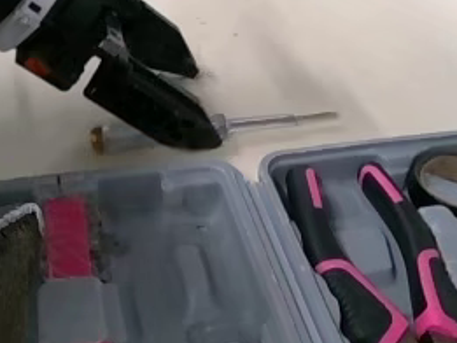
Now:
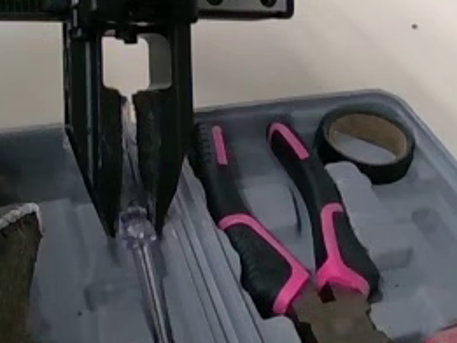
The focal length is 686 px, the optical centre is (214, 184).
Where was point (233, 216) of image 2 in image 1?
[330, 261]
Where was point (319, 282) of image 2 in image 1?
[419, 330]
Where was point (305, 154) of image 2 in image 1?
[398, 198]
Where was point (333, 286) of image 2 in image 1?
[433, 334]
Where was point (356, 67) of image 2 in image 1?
[443, 106]
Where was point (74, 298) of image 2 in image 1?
[177, 340]
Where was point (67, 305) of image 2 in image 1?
out of view
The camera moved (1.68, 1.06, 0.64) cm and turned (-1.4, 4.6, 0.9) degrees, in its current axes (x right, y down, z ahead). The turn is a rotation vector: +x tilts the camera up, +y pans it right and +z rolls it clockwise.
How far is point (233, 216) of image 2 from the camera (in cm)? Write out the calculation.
Match in image 1: (330, 261)
Lens distortion: small
Corrected for the turn = (330, 261) rotated by (1.4, -4.6, -0.9) degrees = (275, 242)
Shift in x = 275 − 233 = 42 px
Pixels from centre = 275 − 214 = 61 px
Depth = (focal length × move right − pixels from centre × move ahead) ÷ shift = (686 × 1.68 − 61 × 0.64) ÷ 42 = (1152.48 − 39.04) ÷ 42 = 1113.44 ÷ 42 = 26.5 cm
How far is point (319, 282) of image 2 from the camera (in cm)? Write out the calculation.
Match in image 1: (419, 330)
Lens distortion: small
Corrected for the turn = (419, 330) rotated by (1.4, -4.6, -0.9) degrees = (362, 307)
Shift in x = 362 − 319 = 43 px
Pixels from centre = 362 − 214 = 148 px
Depth = (focal length × move right − pixels from centre × move ahead) ÷ shift = (686 × 1.68 − 148 × 0.64) ÷ 43 = (1152.48 − 94.72) ÷ 43 = 1057.76 ÷ 43 = 24.6 cm
